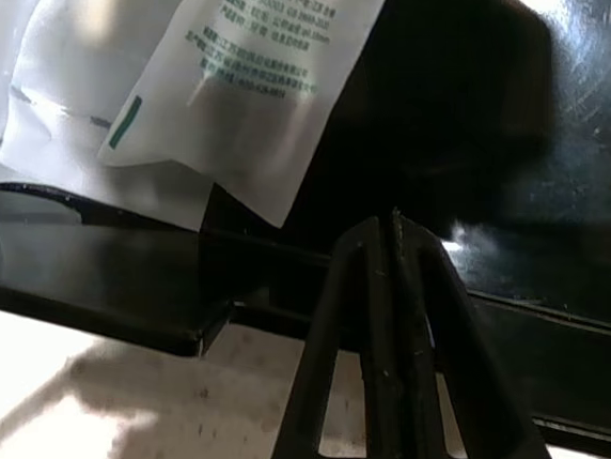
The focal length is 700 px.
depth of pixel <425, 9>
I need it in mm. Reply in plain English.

Relative to the camera, pixel <425, 9> sits at a depth of 135 mm.

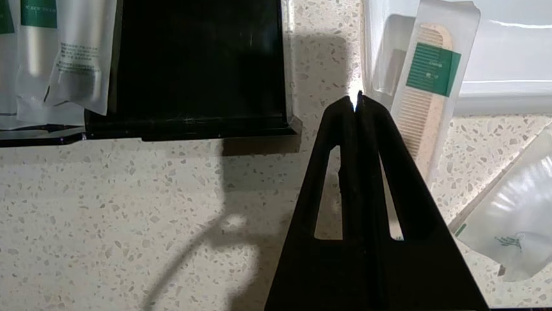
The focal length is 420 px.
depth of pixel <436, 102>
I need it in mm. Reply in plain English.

Relative to the camera, pixel <436, 102> sits at a depth of 251 mm.

